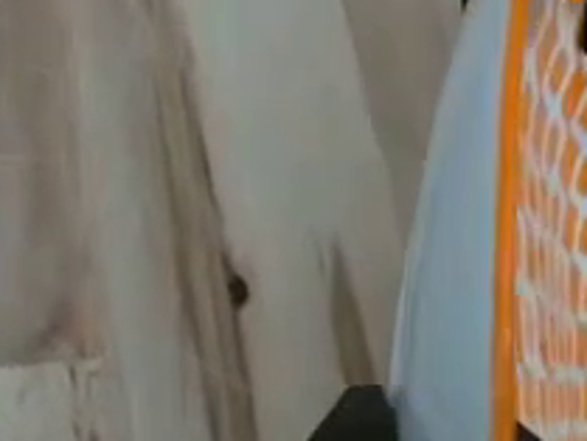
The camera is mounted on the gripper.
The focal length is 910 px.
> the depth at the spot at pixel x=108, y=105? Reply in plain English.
That's 0.261 m.
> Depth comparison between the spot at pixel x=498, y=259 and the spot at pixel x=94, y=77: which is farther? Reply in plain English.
It's the spot at pixel x=94, y=77.
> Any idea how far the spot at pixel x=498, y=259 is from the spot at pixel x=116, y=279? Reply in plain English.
Best guess: 0.174 m.
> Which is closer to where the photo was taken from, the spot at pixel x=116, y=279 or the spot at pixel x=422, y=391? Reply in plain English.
The spot at pixel x=422, y=391 is closest.
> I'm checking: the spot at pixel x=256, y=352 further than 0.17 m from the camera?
yes
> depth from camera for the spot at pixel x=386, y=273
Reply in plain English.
0.261 m, roughly.
